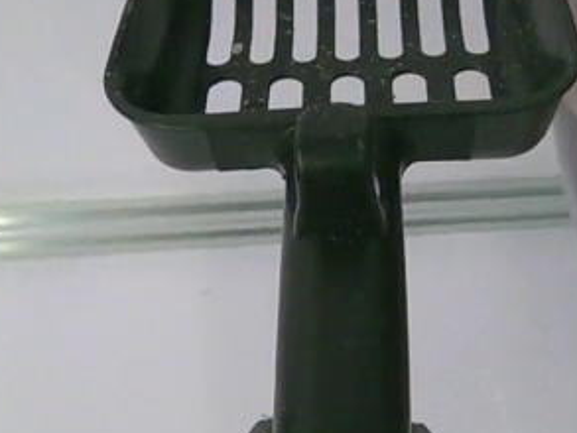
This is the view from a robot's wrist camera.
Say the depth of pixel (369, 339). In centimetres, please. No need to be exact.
12 cm
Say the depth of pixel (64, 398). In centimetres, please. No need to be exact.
53 cm
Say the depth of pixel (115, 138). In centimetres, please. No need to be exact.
58 cm
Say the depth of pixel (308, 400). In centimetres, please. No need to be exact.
11 cm
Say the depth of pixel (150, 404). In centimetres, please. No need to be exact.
52 cm
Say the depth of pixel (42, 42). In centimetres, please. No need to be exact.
51 cm
